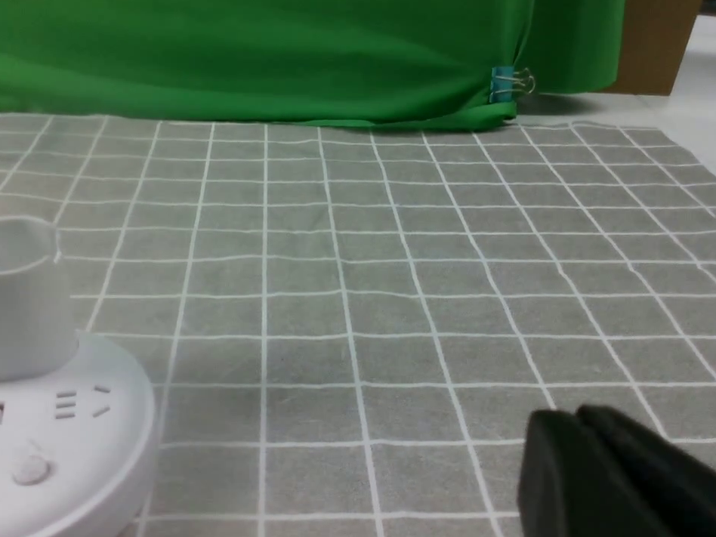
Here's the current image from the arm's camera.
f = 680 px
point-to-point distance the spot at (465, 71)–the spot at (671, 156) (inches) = 8
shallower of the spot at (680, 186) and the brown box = spot at (680, 186)
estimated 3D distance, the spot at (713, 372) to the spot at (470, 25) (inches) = 14
